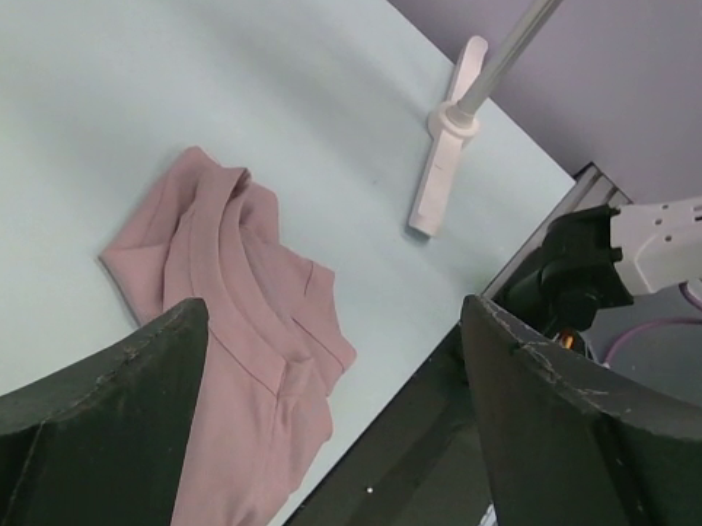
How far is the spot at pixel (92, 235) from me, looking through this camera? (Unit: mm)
~460 mm
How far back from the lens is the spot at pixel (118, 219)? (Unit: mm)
~476 mm
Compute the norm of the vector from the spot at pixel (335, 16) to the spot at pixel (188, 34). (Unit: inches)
~8.3 in
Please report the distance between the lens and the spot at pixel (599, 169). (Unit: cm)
~79.6 cm
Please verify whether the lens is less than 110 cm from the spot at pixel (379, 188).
yes
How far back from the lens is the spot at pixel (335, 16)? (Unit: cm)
~72.8 cm
